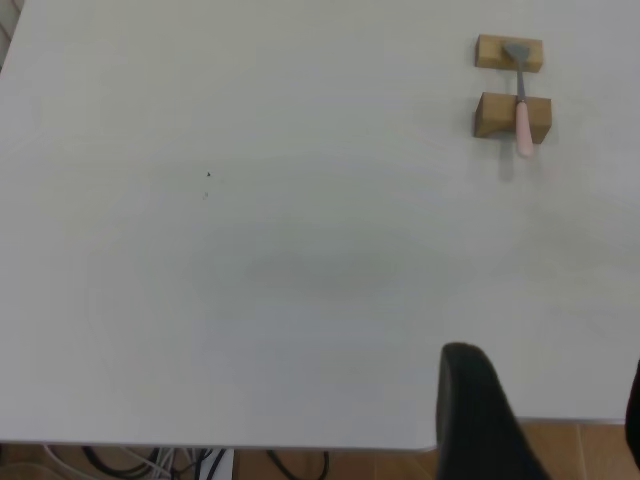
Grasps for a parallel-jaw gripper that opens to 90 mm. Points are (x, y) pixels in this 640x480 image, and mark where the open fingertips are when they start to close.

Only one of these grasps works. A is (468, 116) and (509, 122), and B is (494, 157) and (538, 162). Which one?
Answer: B

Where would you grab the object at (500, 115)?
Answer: [[462, 121], [544, 152]]

